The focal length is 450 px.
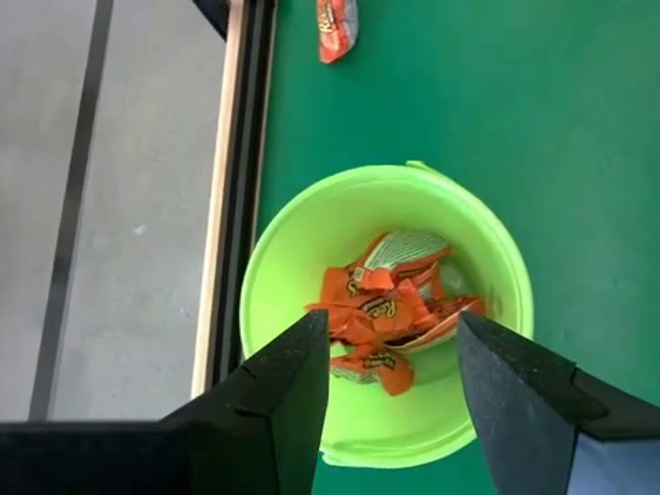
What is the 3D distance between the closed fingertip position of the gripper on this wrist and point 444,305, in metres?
0.200

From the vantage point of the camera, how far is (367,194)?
0.818 ft

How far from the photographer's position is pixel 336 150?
0.361 metres

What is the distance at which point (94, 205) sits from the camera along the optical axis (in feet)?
4.991

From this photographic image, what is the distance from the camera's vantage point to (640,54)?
301mm

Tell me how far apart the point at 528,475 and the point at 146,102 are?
5.457 feet

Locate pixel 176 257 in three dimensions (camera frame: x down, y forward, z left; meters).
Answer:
(0.032, 1.387, 0.466)

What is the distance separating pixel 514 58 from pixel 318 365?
12.80 inches

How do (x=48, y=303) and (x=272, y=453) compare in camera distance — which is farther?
(x=48, y=303)

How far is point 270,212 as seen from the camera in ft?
1.217

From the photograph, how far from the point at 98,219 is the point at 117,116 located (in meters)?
0.357

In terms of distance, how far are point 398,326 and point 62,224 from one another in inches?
62.66

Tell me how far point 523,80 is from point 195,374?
1.128 ft

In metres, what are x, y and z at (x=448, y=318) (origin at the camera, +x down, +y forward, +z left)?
(0.046, 0.288, -0.078)

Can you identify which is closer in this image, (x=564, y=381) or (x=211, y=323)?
(x=564, y=381)

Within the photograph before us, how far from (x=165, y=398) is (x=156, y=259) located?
419 mm

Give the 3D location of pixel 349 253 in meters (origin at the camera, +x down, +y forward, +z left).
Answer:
(0.004, 0.307, -0.014)

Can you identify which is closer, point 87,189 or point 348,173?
point 348,173

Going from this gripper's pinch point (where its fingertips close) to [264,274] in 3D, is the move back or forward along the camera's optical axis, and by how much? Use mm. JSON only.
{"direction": "forward", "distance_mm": 140}

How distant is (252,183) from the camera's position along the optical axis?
0.376 metres

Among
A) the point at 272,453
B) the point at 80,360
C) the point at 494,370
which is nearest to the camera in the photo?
the point at 272,453

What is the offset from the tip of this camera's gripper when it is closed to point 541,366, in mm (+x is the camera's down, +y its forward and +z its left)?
(0, -35, -20)

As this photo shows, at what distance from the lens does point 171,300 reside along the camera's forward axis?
137.3 centimetres

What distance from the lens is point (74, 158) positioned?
157.8 centimetres

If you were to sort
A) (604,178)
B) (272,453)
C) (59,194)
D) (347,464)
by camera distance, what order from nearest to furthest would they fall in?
(272,453) → (347,464) → (604,178) → (59,194)

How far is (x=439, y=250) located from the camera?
29.2 centimetres

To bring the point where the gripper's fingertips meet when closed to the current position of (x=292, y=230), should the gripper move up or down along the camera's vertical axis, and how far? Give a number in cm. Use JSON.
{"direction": "up", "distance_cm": 3.0}
